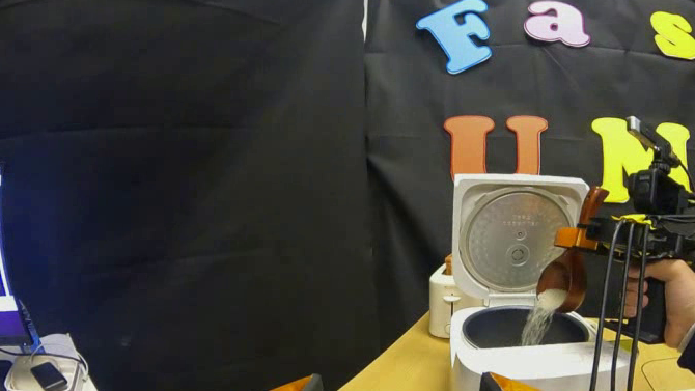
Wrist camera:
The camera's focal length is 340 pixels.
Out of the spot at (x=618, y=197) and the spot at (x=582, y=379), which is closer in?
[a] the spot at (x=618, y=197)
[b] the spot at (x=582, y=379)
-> [b]
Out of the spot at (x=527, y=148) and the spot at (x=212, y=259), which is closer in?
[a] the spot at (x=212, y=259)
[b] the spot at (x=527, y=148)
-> [a]
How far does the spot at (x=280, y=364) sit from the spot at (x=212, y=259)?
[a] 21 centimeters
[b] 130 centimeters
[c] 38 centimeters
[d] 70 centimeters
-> [c]
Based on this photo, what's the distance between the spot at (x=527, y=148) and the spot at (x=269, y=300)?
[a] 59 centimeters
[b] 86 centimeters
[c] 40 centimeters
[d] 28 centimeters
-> [b]
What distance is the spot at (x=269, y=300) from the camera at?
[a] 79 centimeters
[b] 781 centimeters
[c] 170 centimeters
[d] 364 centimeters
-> [a]
